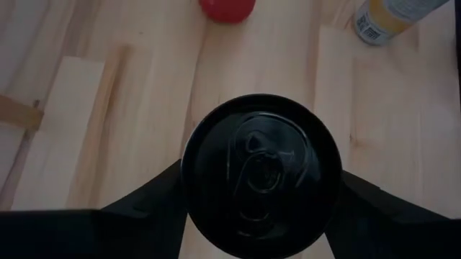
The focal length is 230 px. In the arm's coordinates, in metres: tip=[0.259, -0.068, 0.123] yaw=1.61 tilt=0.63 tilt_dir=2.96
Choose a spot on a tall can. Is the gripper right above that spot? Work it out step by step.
Tall can: at (261, 173)
Where the gripper would land: (253, 172)
Gap right in the image ≈ -0.003 m
Gap up in the image ≈ -0.002 m
Image right, in the arm's axes = (cos(yaw), sin(yaw)) = (cos(1.61), sin(1.61)) = (-0.039, 0.999)
Image up, in the arm's axes = (-sin(yaw), cos(yaw)) = (-0.999, -0.039)
Move = gap right × image right + gap up × image up = -0.003 × (-0.039, 0.999) + (-0.002) × (-0.999, -0.039) = (0.002, -0.003) m
New position = tip + move = (0.259, -0.068) + (0.002, -0.003) = (0.261, -0.071) m
Length of the move = √(0.002² + (-0.003)²) = 0.004 m
Lined up (within 0.02 m)? 0.004 < 0.02, so yes
